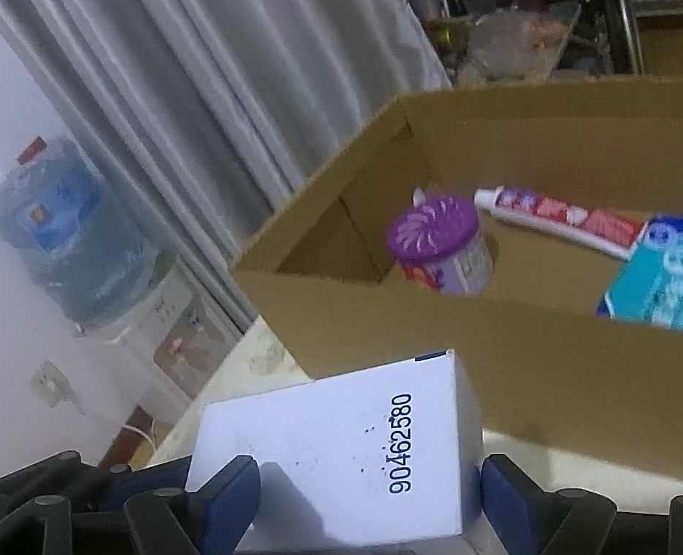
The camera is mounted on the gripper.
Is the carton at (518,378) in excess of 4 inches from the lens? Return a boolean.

true

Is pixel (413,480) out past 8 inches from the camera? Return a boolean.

false

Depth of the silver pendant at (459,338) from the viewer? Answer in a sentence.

I don't see the silver pendant anywhere in the frame.

